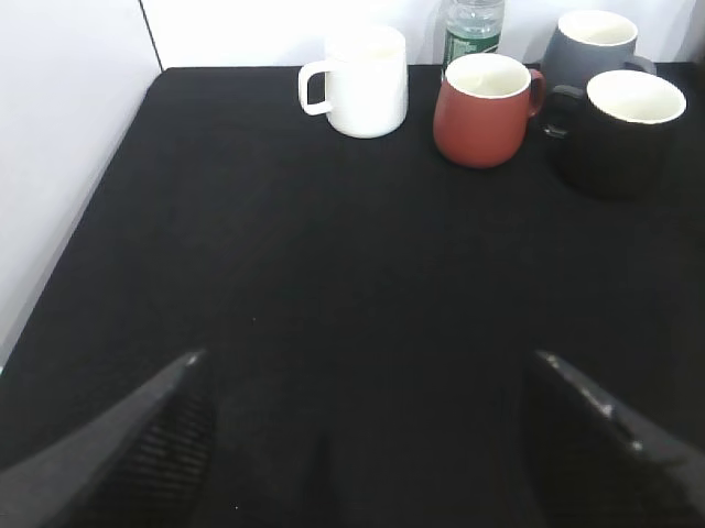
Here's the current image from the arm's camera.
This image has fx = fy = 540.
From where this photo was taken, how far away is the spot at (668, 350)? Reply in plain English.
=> The depth of the spot at (668, 350) is 37.3 cm.
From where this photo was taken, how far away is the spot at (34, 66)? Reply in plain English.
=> The depth of the spot at (34, 66) is 46.6 cm.
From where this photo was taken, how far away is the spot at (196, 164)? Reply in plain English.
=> The depth of the spot at (196, 164) is 53.5 cm.
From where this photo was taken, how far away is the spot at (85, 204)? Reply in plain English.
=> The depth of the spot at (85, 204) is 54.0 cm.
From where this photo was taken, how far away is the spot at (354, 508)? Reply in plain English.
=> The depth of the spot at (354, 508) is 30.8 cm.
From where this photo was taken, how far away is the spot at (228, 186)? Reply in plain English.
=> The depth of the spot at (228, 186) is 50.9 cm.
